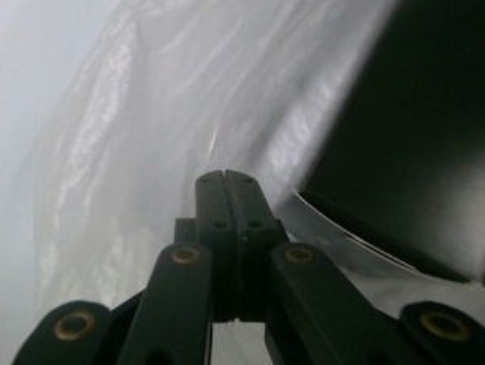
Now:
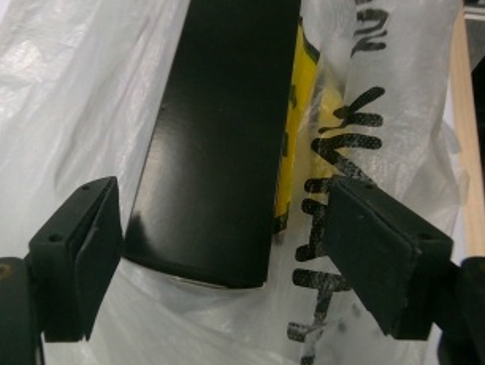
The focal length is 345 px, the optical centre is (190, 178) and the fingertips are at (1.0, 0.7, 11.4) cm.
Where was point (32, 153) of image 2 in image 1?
[201, 41]
